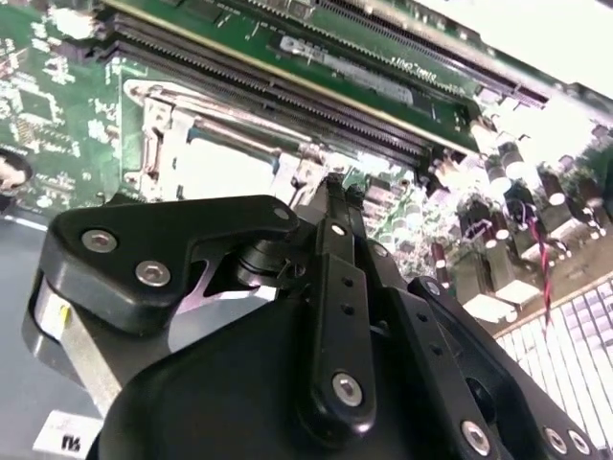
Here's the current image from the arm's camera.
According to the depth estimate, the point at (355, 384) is 2.5 in from the camera.
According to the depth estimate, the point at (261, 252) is 4.3 in from the camera.
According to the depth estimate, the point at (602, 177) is 6.4 in from the camera.
